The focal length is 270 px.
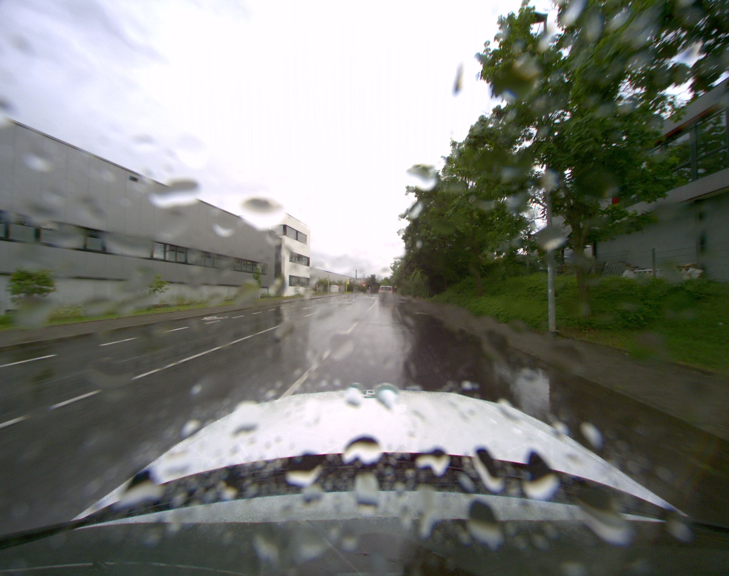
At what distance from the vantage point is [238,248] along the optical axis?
29682 millimetres

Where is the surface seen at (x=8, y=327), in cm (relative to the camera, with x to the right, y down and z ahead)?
(-1274, 144, 963)

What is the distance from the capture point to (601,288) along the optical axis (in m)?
9.65

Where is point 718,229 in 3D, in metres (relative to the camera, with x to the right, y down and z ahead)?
(12.89, -2.06, 10.08)

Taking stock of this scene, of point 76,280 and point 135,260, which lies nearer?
point 76,280

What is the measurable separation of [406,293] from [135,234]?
37.0 m

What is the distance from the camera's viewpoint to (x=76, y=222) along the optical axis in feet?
52.0

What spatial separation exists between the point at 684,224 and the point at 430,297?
2049cm

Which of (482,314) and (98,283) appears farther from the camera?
(98,283)

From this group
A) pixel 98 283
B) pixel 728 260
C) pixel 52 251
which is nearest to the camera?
pixel 728 260

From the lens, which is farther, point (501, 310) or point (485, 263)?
point (485, 263)

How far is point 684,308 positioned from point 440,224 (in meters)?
9.95

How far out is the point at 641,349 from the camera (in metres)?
5.89

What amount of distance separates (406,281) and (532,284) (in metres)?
36.7

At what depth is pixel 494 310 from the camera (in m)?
13.2

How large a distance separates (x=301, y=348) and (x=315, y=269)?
62053mm

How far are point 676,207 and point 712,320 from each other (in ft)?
26.6

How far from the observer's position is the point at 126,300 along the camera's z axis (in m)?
17.1

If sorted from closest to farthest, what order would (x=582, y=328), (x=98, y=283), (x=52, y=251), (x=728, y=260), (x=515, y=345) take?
(x=515, y=345) < (x=582, y=328) < (x=728, y=260) < (x=52, y=251) < (x=98, y=283)

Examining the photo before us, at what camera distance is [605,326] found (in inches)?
326

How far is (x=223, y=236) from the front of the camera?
2728 centimetres

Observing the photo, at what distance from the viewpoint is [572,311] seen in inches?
353

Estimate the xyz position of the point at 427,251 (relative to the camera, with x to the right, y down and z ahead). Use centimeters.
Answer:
(511, -308, 2415)
